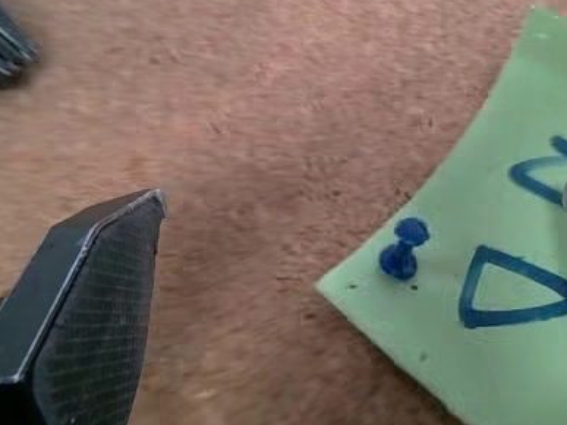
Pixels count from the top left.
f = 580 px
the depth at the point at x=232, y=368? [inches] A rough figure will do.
4
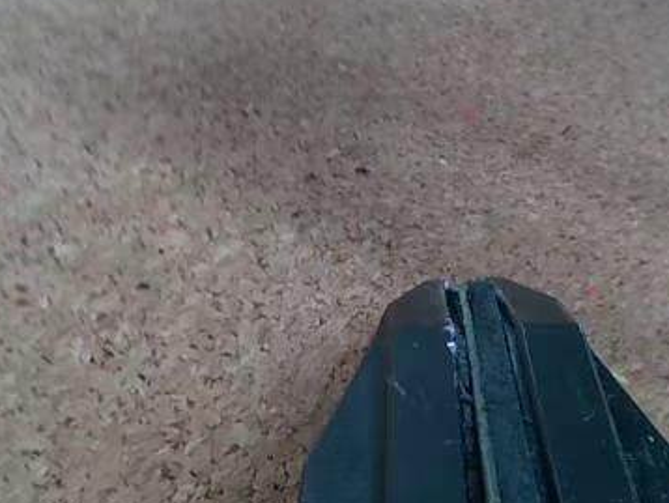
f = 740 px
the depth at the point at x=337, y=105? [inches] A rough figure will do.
5
